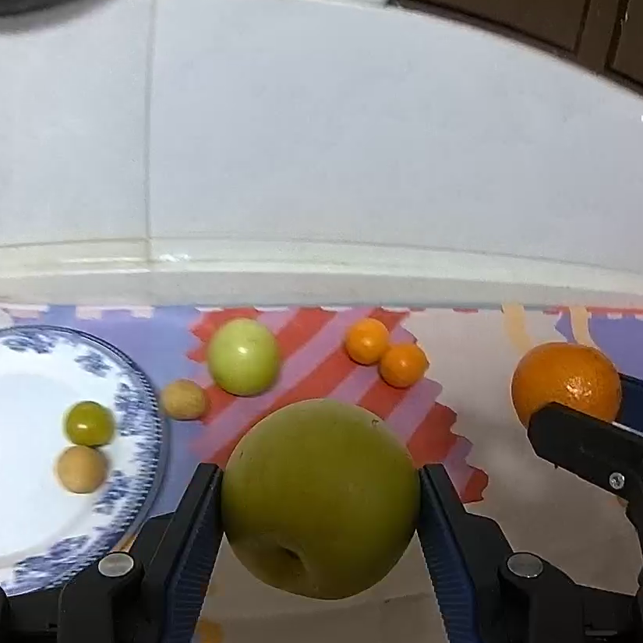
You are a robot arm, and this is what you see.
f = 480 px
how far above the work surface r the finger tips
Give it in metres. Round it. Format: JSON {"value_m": 0.12}
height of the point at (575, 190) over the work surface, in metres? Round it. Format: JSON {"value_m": 0.13}
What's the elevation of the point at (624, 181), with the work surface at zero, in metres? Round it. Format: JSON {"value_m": 0.16}
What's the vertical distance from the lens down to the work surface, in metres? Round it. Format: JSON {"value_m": 0.23}
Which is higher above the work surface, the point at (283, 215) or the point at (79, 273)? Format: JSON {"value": "point at (283, 215)"}
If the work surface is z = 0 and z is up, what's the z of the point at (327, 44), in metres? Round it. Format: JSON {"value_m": 0.21}
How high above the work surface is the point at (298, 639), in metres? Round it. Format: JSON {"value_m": 0.00}
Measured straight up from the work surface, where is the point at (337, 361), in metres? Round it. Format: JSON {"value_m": 0.00}
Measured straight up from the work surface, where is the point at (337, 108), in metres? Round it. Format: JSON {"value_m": 0.17}
